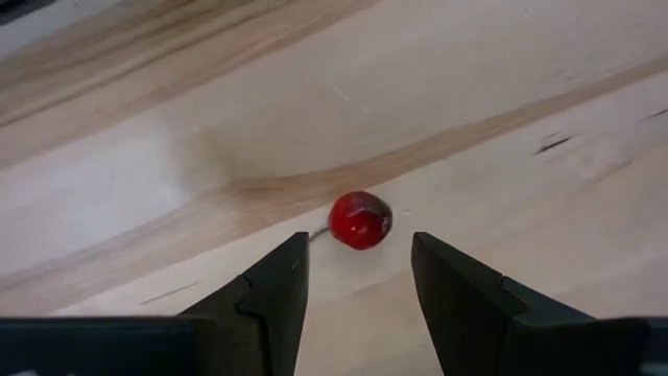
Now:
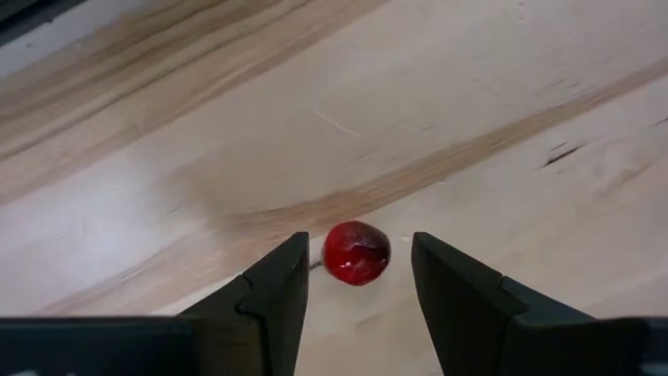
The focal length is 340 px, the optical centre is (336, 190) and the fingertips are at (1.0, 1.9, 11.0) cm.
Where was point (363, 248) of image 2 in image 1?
[368, 213]
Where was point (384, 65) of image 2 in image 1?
[397, 47]
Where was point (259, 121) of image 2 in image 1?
[279, 92]
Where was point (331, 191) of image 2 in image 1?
[341, 163]
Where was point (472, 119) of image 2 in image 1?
[474, 104]
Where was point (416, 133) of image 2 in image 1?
[423, 113]
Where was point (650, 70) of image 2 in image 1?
[642, 69]
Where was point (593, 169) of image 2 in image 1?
[582, 160]
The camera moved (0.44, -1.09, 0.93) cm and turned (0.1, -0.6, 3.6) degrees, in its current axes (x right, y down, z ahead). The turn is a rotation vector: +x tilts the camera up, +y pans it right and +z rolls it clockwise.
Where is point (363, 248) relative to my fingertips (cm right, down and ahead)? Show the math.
In image 1: (368, 213)
Lens distortion: small
With the camera's turn undone = (368, 213) rotated by (-0.1, 0.6, -3.6) degrees = (373, 211)
Parallax in y = 211 - 248 = -37 px
Pixels from centre = 211 - 190 = 21 px
Depth = (focal length * move down - pixels from centre * move ahead) / parallax = (340 * (-1.09) - 21 * 0.93) / (-37) = (-370.6 - 19.53) / (-37) = -390.13 / (-37) = 10.5 cm
Right of the camera = (x - centre x) * depth / focal length = (363 - 336) * 10.5 / 340 = 0.8 cm
Down from the camera = (y - centre y) * depth / focal length = (248 - 190) * 10.5 / 340 = 1.8 cm
Offset = (right, down, depth) - fingertips = (0.8, 1.8, 10.5) - (1.0, 1.9, 11.0) = (-0.2, -0.1, -0.5) cm
Between the fingers? yes
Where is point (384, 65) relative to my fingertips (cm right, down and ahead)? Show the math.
In image 1: (397, 47)
Lens distortion: small
With the camera's turn undone = (397, 47) rotated by (-0.1, 0.6, -3.6) degrees = (392, 44)
Parallax in y = 44 - 65 = -21 px
Pixels from centre = 44 - 190 = -146 px
Depth = (focal length * move down - pixels from centre * move ahead) / parallax = (340 * (-1.09) - (-146) * 0.93) / (-21) = (-370.6 - (-135.78)) / (-21) = -234.82 / (-21) = 11.2 cm
Right of the camera = (x - centre x) * depth / focal length = (384 - 336) * 11.2 / 340 = 1.6 cm
Down from the camera = (y - centre y) * depth / focal length = (65 - 190) * 11.2 / 340 = -4.1 cm
Offset = (right, down, depth) - fingertips = (1.6, -4.1, 11.2) - (1.0, 1.9, 11.0) = (0.6, -6.0, 0.2) cm
Between the fingers? no
